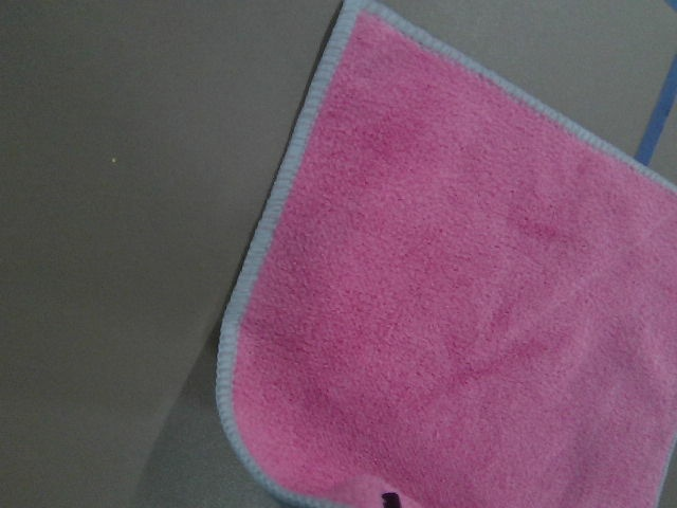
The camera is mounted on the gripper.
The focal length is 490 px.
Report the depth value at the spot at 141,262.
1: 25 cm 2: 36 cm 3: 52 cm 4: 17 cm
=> 4: 17 cm
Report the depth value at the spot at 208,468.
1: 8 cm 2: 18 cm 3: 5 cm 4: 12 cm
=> 2: 18 cm
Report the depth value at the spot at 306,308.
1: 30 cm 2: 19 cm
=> 2: 19 cm
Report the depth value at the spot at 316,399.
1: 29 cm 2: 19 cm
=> 2: 19 cm
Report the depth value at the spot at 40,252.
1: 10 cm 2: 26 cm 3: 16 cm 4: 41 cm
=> 3: 16 cm
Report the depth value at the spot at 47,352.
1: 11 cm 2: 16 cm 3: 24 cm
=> 2: 16 cm
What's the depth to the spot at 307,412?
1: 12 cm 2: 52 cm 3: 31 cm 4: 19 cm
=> 4: 19 cm
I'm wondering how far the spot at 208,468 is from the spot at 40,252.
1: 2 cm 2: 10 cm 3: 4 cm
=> 2: 10 cm
